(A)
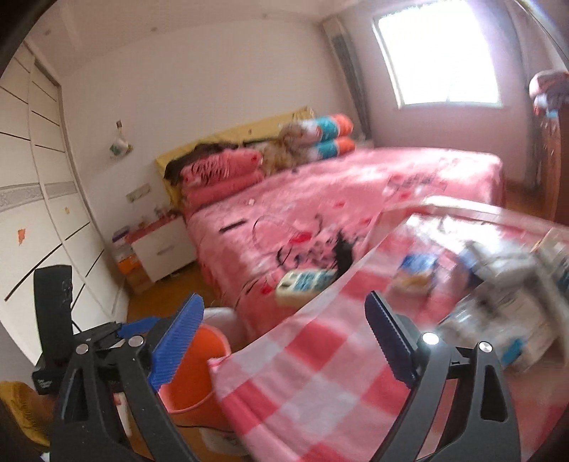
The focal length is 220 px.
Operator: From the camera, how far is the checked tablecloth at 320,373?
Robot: Close to 19.8 cm.
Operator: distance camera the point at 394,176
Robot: That's 97.8 cm.
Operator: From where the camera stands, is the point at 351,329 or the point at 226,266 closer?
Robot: The point at 351,329, I think.
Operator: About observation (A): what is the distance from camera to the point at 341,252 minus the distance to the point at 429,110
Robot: -145.3 cm.
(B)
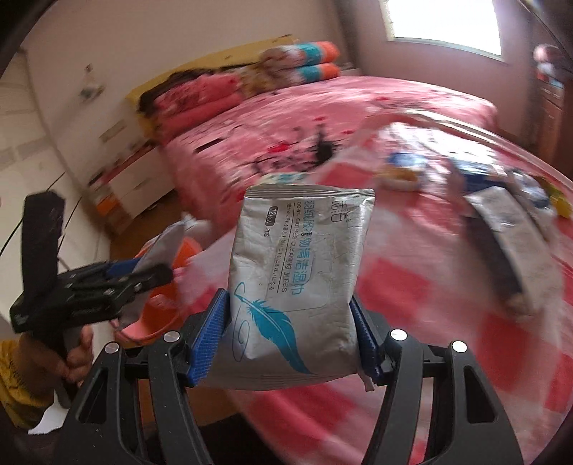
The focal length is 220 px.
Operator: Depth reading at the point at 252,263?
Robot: Estimated at 11.2 cm.
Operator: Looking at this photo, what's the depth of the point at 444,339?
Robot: It's 11.9 cm away.
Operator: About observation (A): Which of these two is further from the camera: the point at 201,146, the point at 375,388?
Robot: That would be the point at 201,146.
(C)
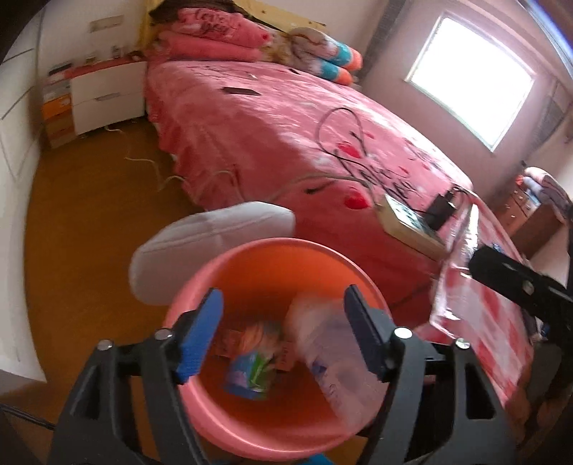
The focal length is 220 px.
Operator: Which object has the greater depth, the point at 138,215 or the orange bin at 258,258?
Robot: Looks like the point at 138,215.
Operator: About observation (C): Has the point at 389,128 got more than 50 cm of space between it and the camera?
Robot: Yep
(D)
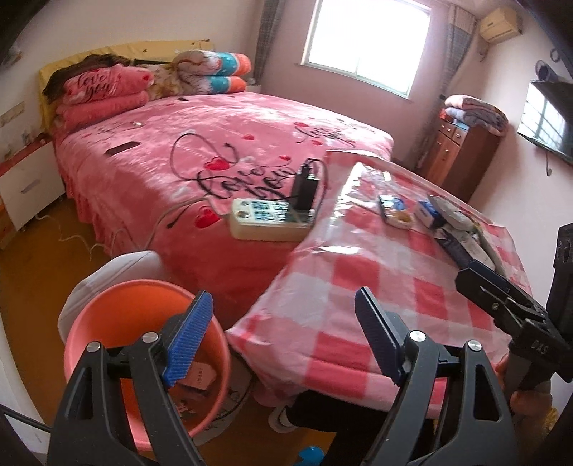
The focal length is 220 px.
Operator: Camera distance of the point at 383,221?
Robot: About 32.4 cm.
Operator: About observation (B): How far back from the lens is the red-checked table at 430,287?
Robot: Estimated at 15.0 cm.
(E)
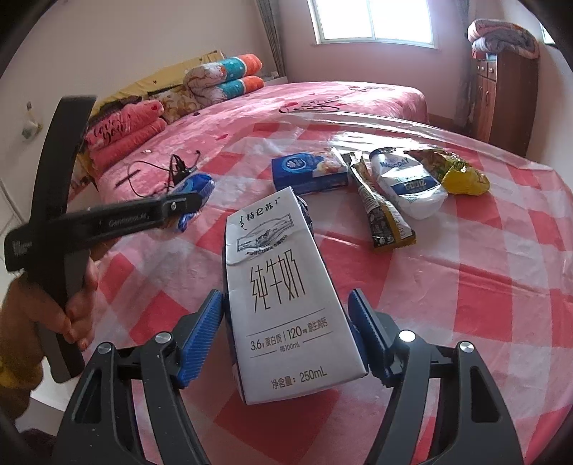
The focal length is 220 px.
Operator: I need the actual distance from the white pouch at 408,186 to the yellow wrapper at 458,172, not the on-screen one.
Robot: I'd say 7.0 cm.
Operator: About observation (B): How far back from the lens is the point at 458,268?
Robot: Around 15.0 cm.
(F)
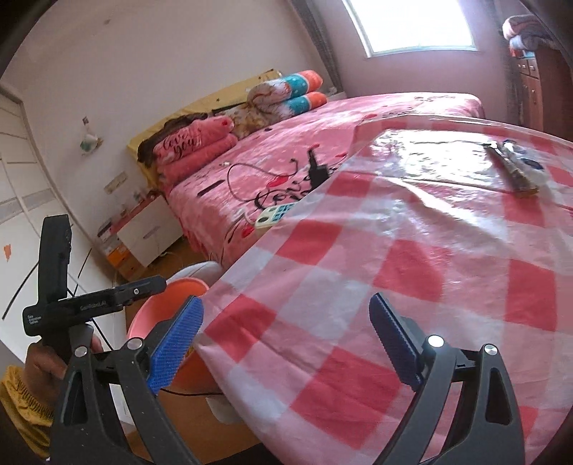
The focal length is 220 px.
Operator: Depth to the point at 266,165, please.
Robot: It's about 87.4 cm away.
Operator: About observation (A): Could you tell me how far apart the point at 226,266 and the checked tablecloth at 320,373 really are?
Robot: About 60.6 cm apart.
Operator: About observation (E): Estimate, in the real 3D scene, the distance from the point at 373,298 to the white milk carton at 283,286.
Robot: Looks like 6.8 cm.
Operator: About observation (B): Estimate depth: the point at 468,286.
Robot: That's 13.6 cm.
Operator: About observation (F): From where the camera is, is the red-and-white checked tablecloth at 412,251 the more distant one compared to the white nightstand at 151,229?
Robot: Nope
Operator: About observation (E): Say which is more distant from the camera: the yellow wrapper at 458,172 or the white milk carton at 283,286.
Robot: The yellow wrapper, I'd say.
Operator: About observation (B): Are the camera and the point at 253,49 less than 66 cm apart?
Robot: Nope
